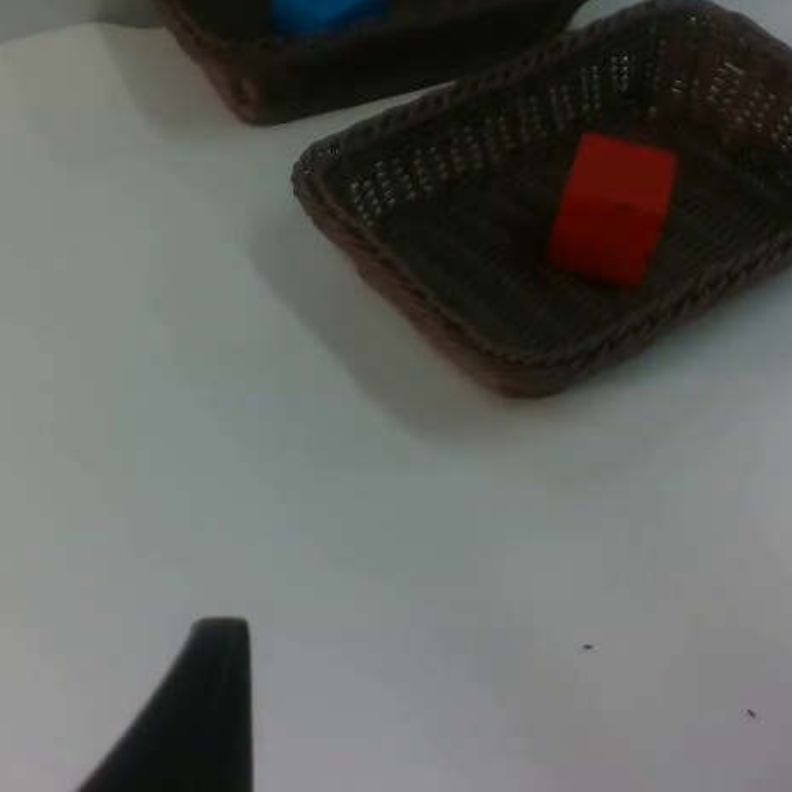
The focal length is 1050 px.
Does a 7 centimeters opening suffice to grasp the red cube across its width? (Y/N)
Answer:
Y
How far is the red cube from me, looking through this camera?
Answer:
approx. 51.1 centimeters
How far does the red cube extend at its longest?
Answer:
approx. 6.8 centimeters
